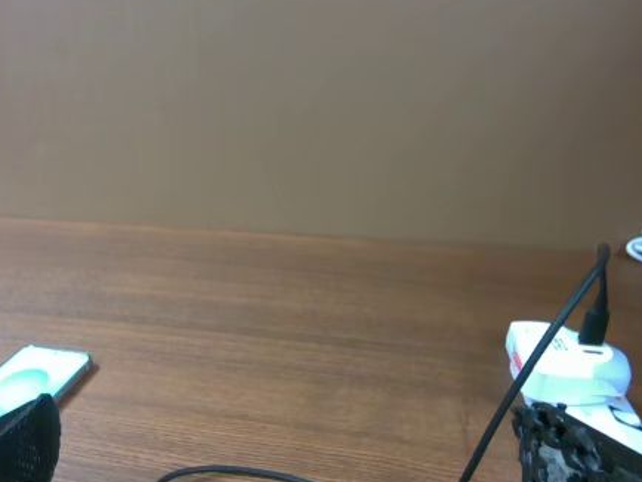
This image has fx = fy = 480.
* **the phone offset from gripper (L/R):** left by 20.3 centimeters
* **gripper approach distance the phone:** 23.5 centimeters
